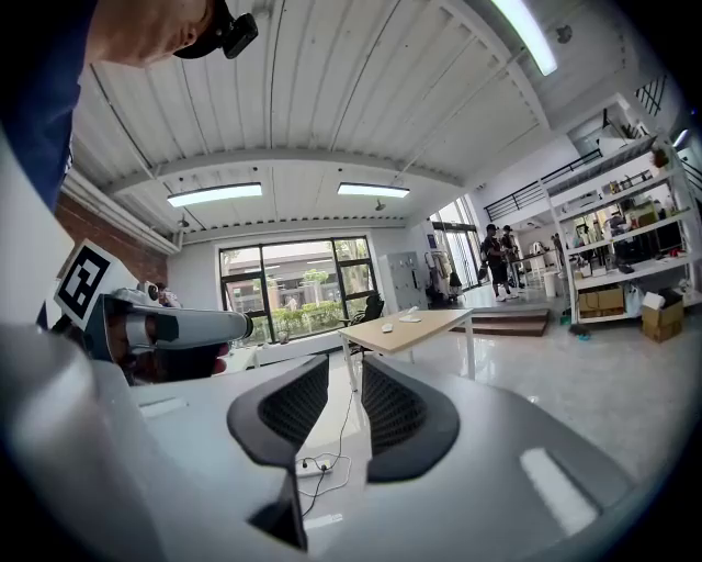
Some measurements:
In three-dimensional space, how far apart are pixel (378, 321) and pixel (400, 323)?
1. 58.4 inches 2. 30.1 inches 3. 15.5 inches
3. 15.5 inches
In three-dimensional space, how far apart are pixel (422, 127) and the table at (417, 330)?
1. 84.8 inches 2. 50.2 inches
1. 84.8 inches
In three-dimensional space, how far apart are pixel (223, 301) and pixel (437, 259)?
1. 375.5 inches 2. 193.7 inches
2. 193.7 inches
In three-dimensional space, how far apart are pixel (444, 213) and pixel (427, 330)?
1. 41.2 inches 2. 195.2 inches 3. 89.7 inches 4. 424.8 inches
2. 195.2 inches
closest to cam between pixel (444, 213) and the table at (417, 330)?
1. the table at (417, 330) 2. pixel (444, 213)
1. the table at (417, 330)
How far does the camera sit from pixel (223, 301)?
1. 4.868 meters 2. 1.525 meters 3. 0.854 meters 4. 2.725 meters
4. 2.725 meters
